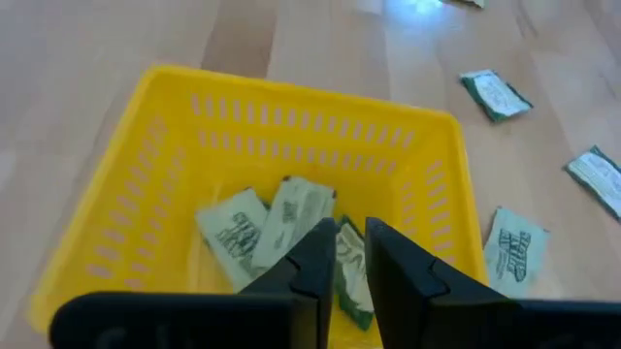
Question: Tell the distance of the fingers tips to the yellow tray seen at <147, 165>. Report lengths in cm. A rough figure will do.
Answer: I estimate 9 cm.

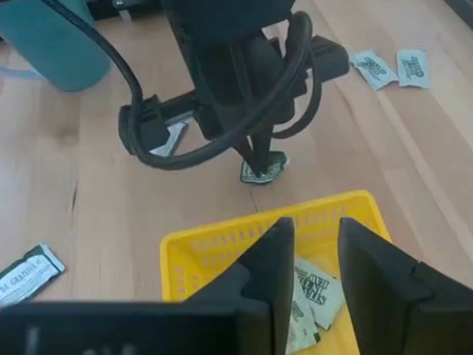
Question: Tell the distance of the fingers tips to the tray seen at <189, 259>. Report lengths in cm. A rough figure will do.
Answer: I estimate 17 cm.

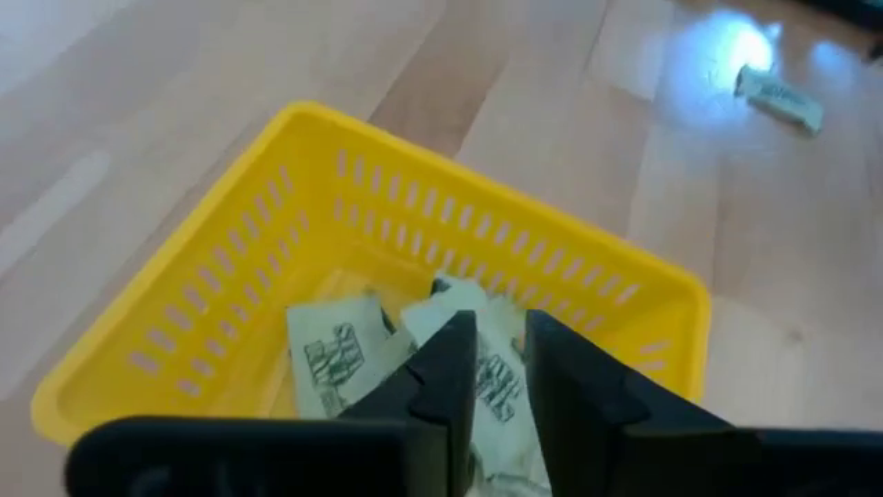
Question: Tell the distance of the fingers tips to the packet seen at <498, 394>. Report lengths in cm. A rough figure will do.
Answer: I estimate 4 cm.

